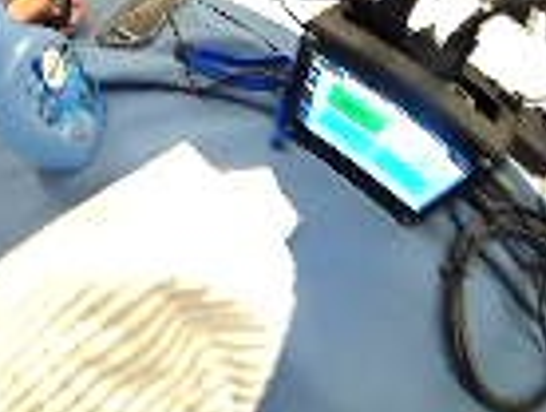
the spot at (334,410) depth: 17 centimetres
depth reading for the spot at (449,386): 17 centimetres
the spot at (393,382) z distance from camera: 18 centimetres
the spot at (433,235) depth from viewpoint: 22 centimetres
